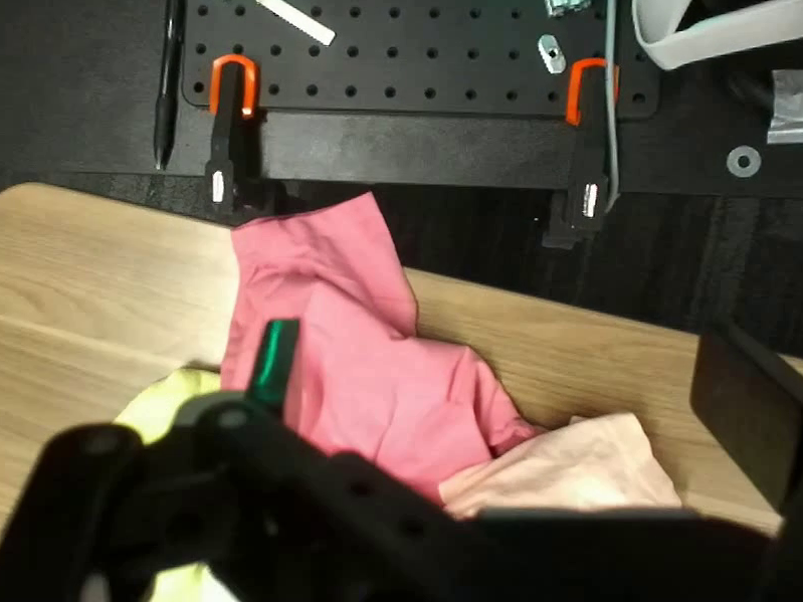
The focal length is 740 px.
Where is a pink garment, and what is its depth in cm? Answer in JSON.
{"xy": [396, 397], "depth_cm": 50.3}
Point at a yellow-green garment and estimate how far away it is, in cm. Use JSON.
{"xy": [160, 399], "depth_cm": 53.7}
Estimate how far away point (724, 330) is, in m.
0.149
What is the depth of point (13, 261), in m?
0.569
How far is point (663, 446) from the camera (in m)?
0.509
